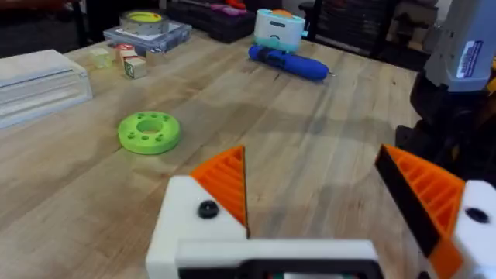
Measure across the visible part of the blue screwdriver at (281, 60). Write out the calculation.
Physical span ≈ 20.1 cm
Edges: (249, 52), (327, 73)
Apparent span = √((327 - 249)² + (73 - 52)²) = 81 px
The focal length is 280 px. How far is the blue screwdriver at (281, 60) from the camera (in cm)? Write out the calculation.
Depth = focal length × physical span / apparent span = 280 × 20.1 / 81 = 69.5 cm
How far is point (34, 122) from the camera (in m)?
0.422
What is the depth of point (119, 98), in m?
0.505
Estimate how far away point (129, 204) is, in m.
0.333
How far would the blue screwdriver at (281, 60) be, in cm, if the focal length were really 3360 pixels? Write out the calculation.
Depth = focal length × physical span / apparent span = 3360 × 20.1 / 81 = 833.8 cm
